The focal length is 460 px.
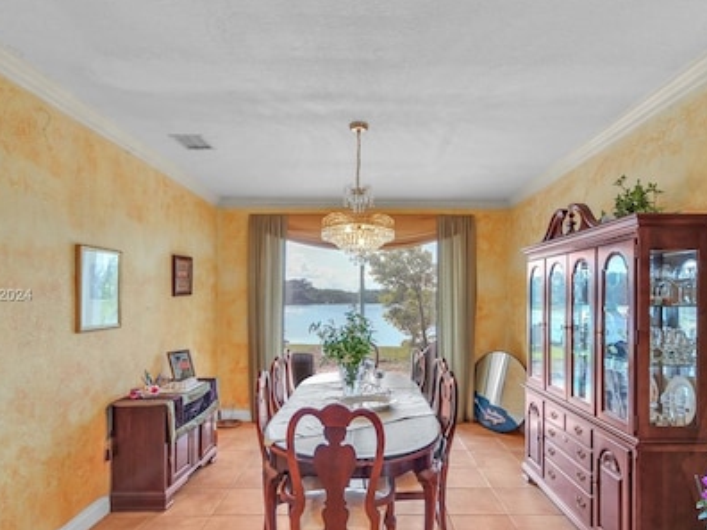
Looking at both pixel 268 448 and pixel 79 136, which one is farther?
pixel 79 136

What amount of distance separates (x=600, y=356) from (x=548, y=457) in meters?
1.06

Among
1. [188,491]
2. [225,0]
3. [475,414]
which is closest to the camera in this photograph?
[225,0]

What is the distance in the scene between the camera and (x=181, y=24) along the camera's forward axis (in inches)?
84.4

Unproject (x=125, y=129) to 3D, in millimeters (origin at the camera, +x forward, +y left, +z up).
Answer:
(3533, 1666, 982)

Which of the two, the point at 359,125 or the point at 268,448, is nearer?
the point at 268,448

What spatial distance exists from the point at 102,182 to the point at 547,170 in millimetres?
3735

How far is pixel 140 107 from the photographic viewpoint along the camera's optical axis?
3.12 metres

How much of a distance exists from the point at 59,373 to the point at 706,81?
3952mm

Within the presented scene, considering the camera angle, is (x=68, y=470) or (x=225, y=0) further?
(x=68, y=470)

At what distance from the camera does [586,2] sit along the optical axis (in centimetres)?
189

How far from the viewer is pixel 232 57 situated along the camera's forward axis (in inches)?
95.1

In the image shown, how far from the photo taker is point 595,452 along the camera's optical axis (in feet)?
8.39

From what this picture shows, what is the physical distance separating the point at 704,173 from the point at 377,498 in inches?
93.2

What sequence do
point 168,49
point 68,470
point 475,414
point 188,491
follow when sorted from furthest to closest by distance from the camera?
point 475,414
point 188,491
point 68,470
point 168,49

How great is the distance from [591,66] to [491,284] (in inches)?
136

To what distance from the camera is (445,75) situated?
2.54m

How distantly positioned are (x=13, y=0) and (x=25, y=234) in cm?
114

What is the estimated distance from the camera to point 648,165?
2.82 metres

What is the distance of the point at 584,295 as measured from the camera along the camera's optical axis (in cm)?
294

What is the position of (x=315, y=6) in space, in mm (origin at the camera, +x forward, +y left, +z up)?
(1971, 150, 1056)

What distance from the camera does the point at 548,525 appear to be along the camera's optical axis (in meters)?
2.87

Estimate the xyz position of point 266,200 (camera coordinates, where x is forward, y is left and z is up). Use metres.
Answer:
(5.70, 1.04, 0.76)
